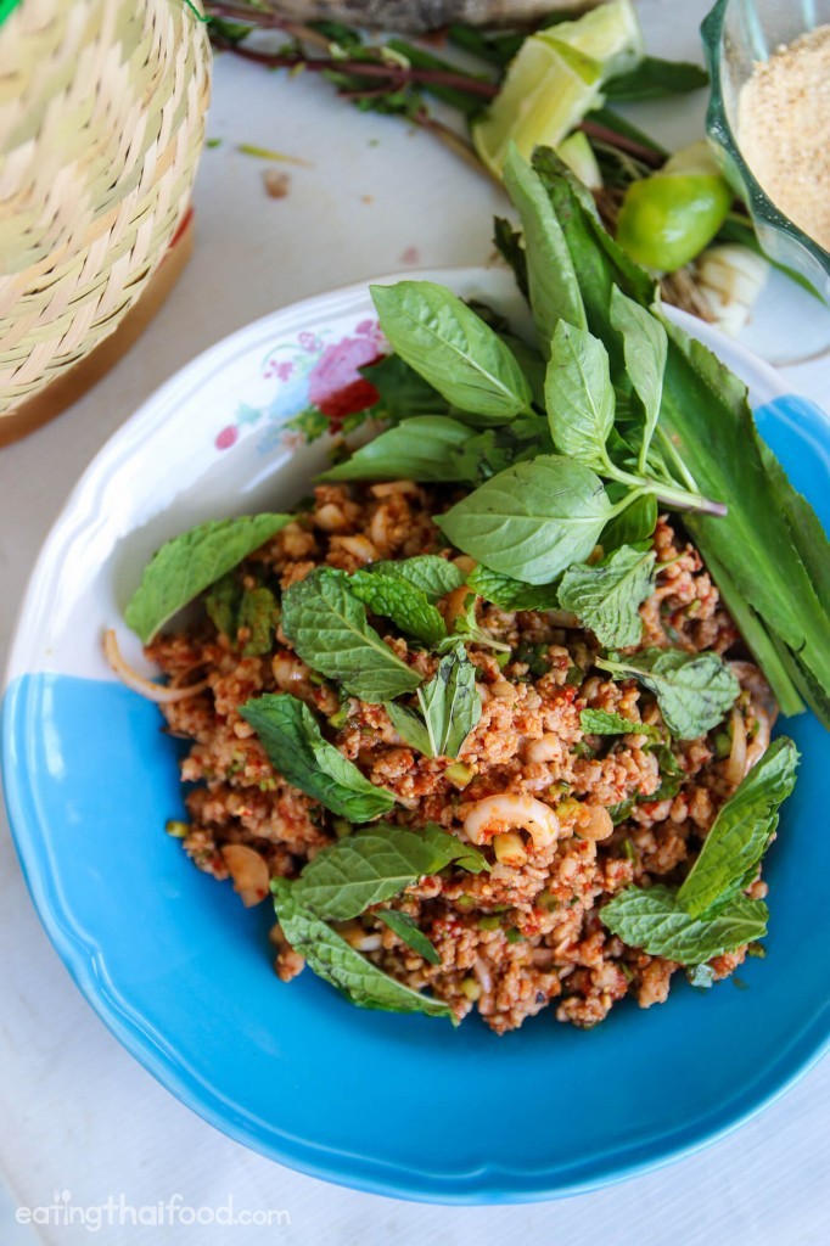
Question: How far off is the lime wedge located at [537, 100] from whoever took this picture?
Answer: 0.431 m.

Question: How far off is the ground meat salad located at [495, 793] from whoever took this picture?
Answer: 0.363 m.

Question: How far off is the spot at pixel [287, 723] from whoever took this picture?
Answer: 0.366 m.

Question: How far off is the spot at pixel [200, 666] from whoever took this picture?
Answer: 0.403 m.

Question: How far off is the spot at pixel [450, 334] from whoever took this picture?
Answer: 0.364 m.

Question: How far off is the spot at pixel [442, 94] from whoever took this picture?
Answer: 0.451 m.

